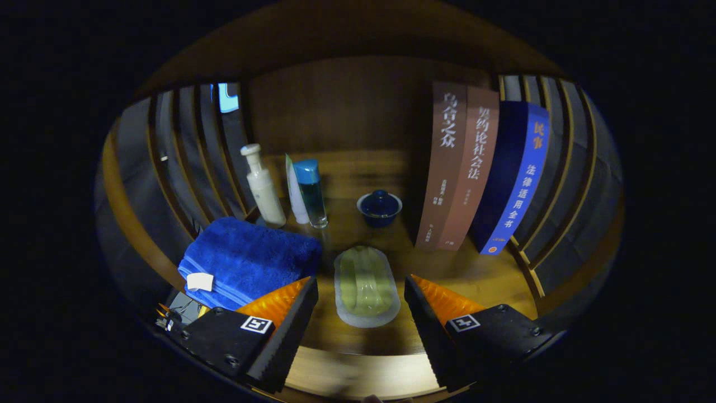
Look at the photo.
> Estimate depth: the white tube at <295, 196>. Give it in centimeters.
approximately 30.6 centimetres
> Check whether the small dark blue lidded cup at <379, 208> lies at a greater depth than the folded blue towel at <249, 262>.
yes
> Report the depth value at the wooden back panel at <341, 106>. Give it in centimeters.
approximately 28.7 centimetres
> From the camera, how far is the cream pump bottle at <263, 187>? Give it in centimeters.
approximately 28.0 centimetres
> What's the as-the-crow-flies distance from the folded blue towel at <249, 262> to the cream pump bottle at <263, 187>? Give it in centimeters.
approximately 15.3 centimetres
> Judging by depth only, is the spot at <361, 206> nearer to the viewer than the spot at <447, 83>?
no
